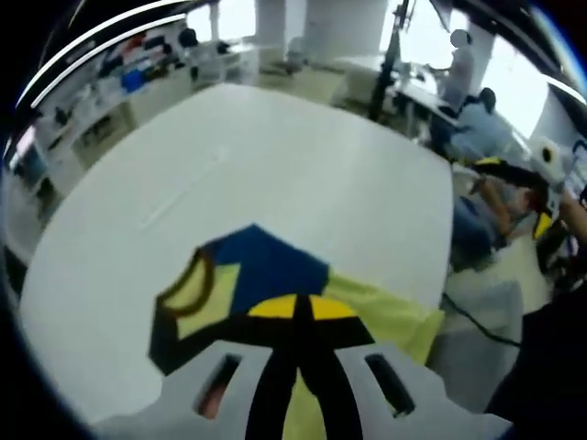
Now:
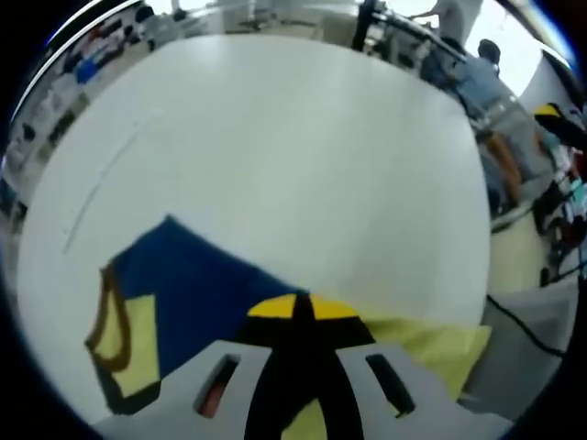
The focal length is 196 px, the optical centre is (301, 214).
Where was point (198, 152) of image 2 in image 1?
[270, 191]
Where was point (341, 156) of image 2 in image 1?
[351, 204]
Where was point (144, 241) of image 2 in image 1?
[235, 235]
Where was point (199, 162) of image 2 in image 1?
[271, 197]
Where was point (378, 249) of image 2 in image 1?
[366, 253]
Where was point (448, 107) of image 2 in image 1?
[436, 167]
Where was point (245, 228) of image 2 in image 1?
[298, 236]
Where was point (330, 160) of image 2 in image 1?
[345, 206]
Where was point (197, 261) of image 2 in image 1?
[272, 248]
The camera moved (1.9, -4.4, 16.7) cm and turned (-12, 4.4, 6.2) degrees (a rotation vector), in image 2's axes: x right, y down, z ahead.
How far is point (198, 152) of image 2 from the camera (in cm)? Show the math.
Match in image 1: (270, 191)
Lens distortion: too large to triangulate
Depth by eye ≈ 19.7 cm
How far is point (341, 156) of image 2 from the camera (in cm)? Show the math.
Match in image 1: (351, 204)
Lens distortion: small
Corrected for the turn = (351, 204) rotated by (12, -4.4, -6.2) degrees = (333, 158)
Shift in x = 333 − 341 = -8 px, too small to triangulate
Depth by eye ≈ 20.6 cm
